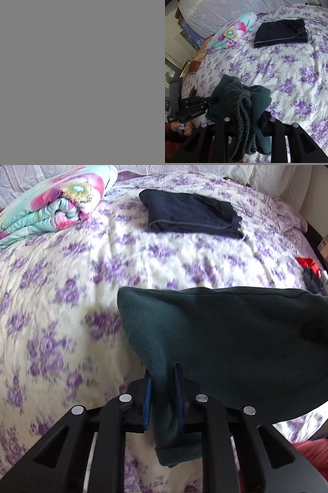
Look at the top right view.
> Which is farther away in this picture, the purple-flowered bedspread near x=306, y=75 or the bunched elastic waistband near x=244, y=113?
purple-flowered bedspread
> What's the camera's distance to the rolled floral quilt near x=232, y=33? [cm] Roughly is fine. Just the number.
42
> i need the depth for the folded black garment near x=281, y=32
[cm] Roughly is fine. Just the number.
28
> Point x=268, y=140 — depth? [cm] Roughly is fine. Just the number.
10
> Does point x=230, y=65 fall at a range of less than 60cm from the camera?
Yes.
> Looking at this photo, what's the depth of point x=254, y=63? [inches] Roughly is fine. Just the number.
12
